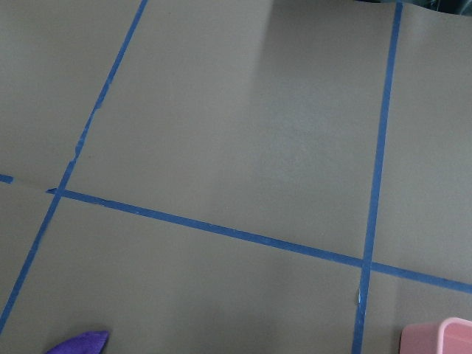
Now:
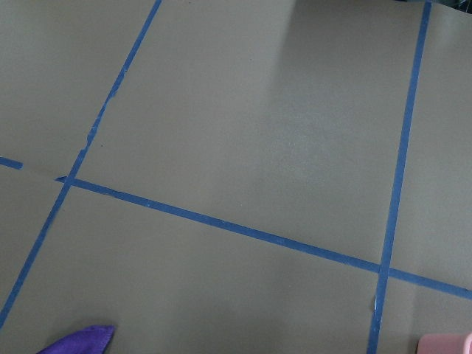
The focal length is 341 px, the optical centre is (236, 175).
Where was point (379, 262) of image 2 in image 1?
[361, 256]
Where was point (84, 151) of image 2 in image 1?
[73, 163]
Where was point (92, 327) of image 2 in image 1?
[87, 333]
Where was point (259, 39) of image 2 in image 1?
[238, 46]
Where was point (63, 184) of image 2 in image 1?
[53, 195]
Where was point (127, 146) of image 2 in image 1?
[114, 156]
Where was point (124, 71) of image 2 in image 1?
[108, 82]
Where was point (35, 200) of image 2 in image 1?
[27, 212]
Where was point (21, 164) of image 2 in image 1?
[11, 178]
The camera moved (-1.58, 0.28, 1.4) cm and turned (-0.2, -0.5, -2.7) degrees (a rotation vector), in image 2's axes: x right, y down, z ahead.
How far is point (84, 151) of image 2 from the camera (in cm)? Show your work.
Match in image 1: (73, 163)
Lens distortion: small
Corrected for the turn = (73, 163) rotated by (0.2, 0.5, 2.7) degrees = (77, 154)
Disparity in x = 77 - 84 = -7 px, too small to triangulate
Depth by eye: about 45.4 cm
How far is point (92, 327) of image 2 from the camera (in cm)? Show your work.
Match in image 1: (87, 333)
Lens distortion: small
Corrected for the turn = (87, 333) rotated by (0.2, 0.5, 2.7) degrees = (84, 324)
Disparity in x = 84 - 92 = -8 px, too small to triangulate
Depth by eye: about 37.4 cm
